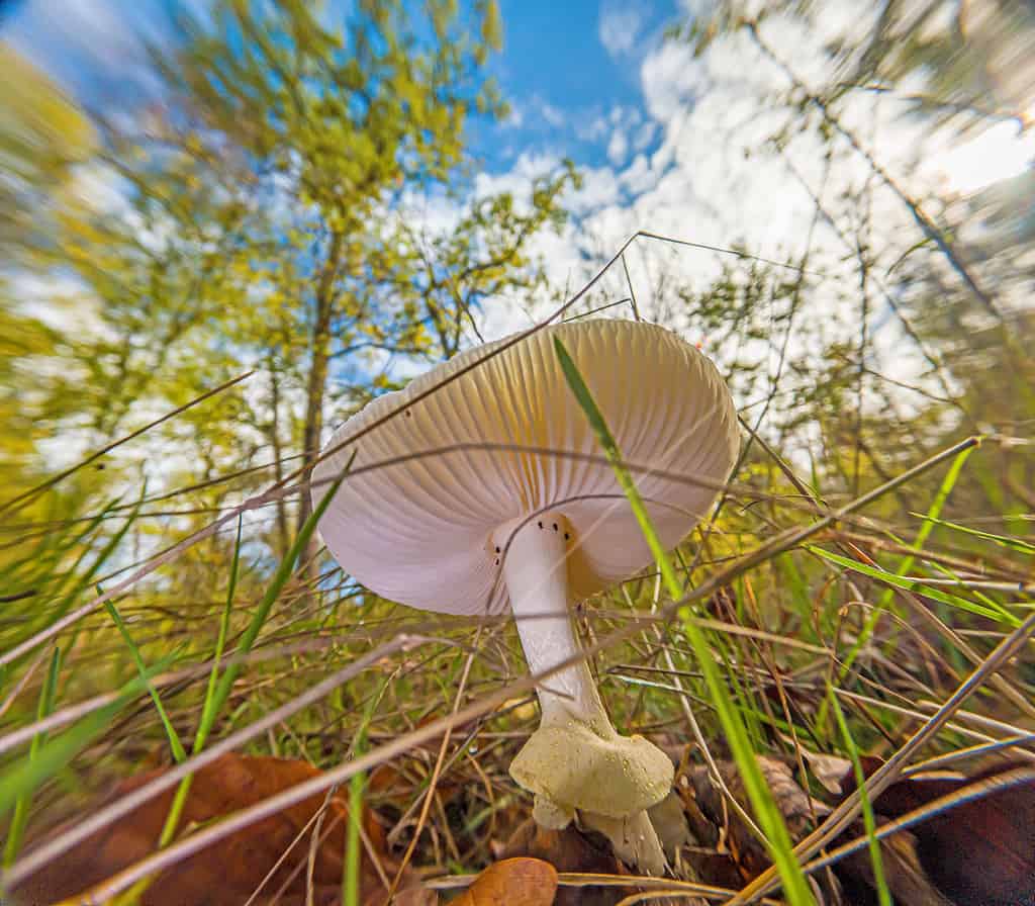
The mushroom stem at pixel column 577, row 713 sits 110 millimetres from the camera.
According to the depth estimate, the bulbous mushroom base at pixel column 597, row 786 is 98 millimetres from the camera.
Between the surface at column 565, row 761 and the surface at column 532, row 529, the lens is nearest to the surface at column 565, row 761.
